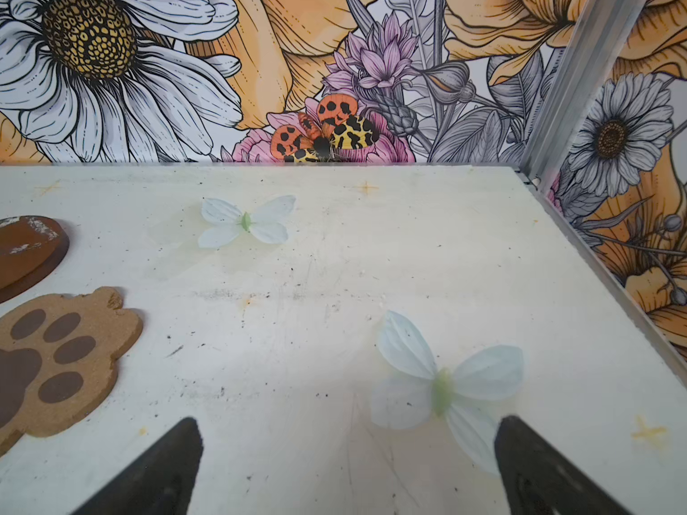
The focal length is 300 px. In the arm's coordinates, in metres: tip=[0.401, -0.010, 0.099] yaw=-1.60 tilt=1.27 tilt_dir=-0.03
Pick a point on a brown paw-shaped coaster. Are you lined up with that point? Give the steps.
Brown paw-shaped coaster: at (38, 375)
Going straight down, the gripper lands at: (344, 502)
Gap right in the picture ≈ -0.197 m
Gap up in the picture ≈ 0.063 m
Picture right, in the arm's axes = (cos(yaw), sin(yaw)) = (cos(-1.60), sin(-1.60)) = (-0.029, -1.000)
Picture up, in the arm's axes = (-sin(yaw), cos(yaw)) = (1.000, -0.029)
Move = gap right × picture right + gap up × picture up = -0.197 × (-0.029, -1.000) + 0.063 × (1.000, -0.029) = (0.069, 0.195) m
Target = tip + move = (0.401, -0.010) + (0.069, 0.195) = (0.470, 0.185) m
Length of the move = √(0.069² + 0.195²) = 0.207 m
Lined up (within 0.02 m)? 0.207 ≥ 0.02, so no
